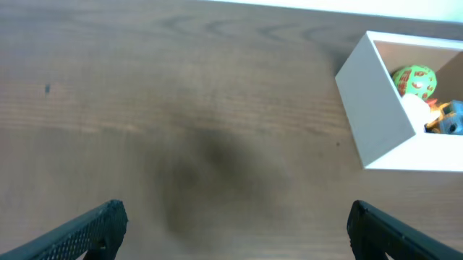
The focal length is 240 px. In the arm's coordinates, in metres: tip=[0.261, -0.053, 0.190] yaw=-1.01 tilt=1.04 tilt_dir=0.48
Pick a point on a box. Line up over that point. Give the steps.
Box: pixel (396, 147)
Spot straight below the gripper: (207, 258)
Gap right in the picture ≈ 0.220 m
Gap up in the picture ≈ 0.117 m
Picture right, in the arm's axes = (cos(yaw), sin(yaw)) = (cos(-1.01), sin(-1.01)) = (0.532, -0.847)
Picture up, in the arm's axes = (-sin(yaw), cos(yaw)) = (0.847, 0.532)
Move = gap right * picture right + gap up * picture up = 0.220 * (0.532, -0.847) + 0.117 * (0.847, 0.532) = (0.216, -0.124) m
New position = tip + move = (0.261, -0.053) + (0.216, -0.124) = (0.477, -0.177) m
Length of the move = sqrt(0.216^2 + (-0.124)^2) = 0.249 m
Lined up to begin with (within 0.02 m)? 0.249 >= 0.02, so no
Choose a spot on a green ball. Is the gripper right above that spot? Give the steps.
Green ball: pixel (415, 80)
Spot straight below the gripper: (207, 258)
Gap right in the picture ≈ 0.317 m
Gap up in the picture ≈ 0.252 m
Picture right, in the arm's axes = (cos(yaw), sin(yaw)) = (cos(-1.01), sin(-1.01)) = (0.532, -0.847)
Picture up, in the arm's axes = (-sin(yaw), cos(yaw)) = (0.847, 0.532)
Move = gap right * picture right + gap up * picture up = 0.317 * (0.532, -0.847) + 0.252 * (0.847, 0.532) = (0.382, -0.134) m
New position = tip + move = (0.261, -0.053) + (0.382, -0.134) = (0.643, -0.187) m
Length of the move = sqrt(0.382^2 + (-0.134)^2) = 0.405 m
Lined up (within 0.02 m)? 0.405 >= 0.02, so no
